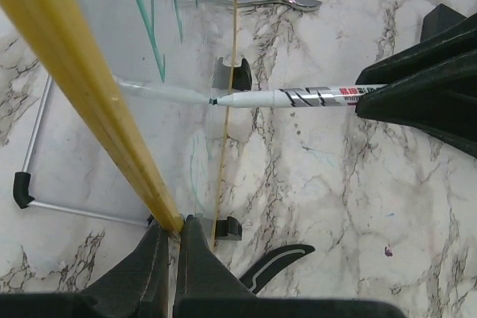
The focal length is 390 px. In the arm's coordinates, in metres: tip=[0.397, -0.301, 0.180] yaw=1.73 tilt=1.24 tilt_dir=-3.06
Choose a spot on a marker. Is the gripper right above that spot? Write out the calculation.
Marker: at (317, 95)
Going straight down, the gripper lands at: (135, 275)
Error right in the image: about 0.072 m
Error up in the image: about 0.074 m
Image right, in the arm's axes = (cos(yaw), sin(yaw)) = (cos(1.73), sin(1.73)) = (-0.159, 0.987)
Image up, in the arm's axes = (-sin(yaw), cos(yaw)) = (-0.987, -0.159)
Move = error right * image right + error up * image up = 0.072 * (-0.159, 0.987) + 0.074 * (-0.987, -0.159) = (-0.084, 0.059) m
Goal = tip + move = (0.397, -0.301) + (-0.084, 0.059) = (0.313, -0.242) m
Length of the move = sqrt((-0.084)^2 + 0.059^2) = 0.103 m
Lined up (within 0.02 m)? 0.103 >= 0.02, so no
